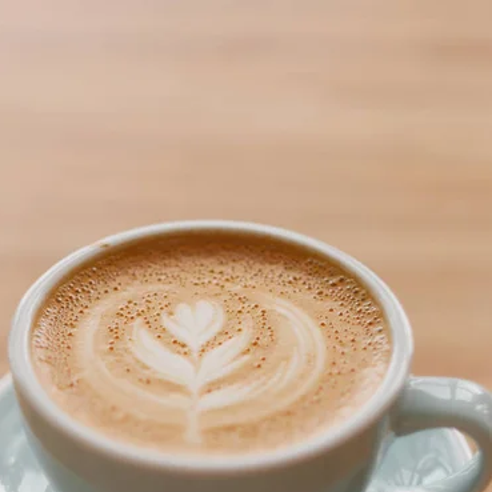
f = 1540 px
- the coffee located at <210, 344> distance from viewpoint: 41.3 centimetres
- the spot at pixel <278, 431> depth value: 38.4 centimetres
- the spot at pixel <174, 399> distance from viewpoint: 39.5 centimetres
- depth at the cup rim located at <212, 460>: 36.7 centimetres
